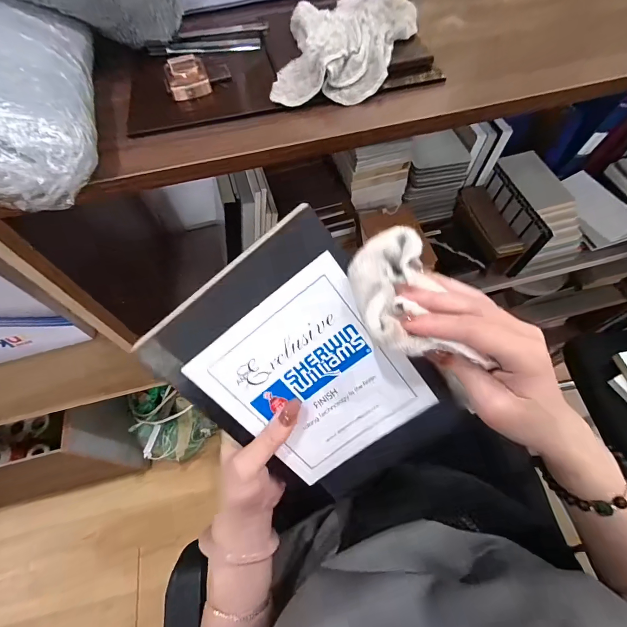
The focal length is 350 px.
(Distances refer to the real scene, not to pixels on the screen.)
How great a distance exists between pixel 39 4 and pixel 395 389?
1.483 feet

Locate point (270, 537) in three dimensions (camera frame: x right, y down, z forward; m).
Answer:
(-0.037, 0.194, 0.304)

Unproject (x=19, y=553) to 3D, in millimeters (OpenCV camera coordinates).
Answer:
(-851, 694, 1015)

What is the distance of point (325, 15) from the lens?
322 millimetres

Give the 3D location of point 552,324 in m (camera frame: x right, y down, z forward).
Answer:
(0.831, 0.037, 1.218)

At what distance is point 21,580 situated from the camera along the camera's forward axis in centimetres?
100.1

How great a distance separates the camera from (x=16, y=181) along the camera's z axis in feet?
0.80

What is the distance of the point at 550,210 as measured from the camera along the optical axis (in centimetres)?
63.8

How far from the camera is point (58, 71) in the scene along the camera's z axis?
27.0 centimetres

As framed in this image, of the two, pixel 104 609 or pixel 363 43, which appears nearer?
pixel 363 43

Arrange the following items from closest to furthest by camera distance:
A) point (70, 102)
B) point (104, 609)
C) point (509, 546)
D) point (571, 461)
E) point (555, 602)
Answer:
point (555, 602) < point (571, 461) < point (70, 102) < point (509, 546) < point (104, 609)

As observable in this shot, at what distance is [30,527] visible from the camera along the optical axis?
105.4 cm

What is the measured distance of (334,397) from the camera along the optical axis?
0.28m

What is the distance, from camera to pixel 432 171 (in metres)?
0.58

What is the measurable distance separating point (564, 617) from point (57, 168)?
0.43m

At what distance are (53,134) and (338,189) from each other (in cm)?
41.9

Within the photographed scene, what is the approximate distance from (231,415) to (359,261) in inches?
5.72

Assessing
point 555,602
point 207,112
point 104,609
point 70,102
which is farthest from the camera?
point 104,609

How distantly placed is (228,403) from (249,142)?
0.23 metres

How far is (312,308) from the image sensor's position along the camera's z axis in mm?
253

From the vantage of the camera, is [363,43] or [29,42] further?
[363,43]

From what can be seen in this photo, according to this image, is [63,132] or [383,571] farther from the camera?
[383,571]

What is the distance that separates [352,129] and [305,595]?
15.91 inches
